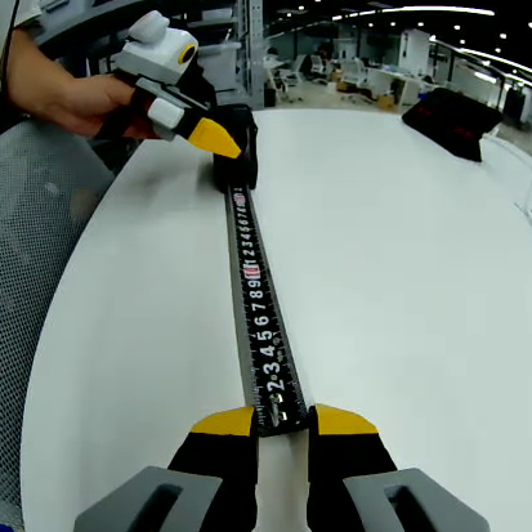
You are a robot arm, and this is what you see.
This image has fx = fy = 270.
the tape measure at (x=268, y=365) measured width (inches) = 1.0
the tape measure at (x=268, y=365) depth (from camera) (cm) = 12.9
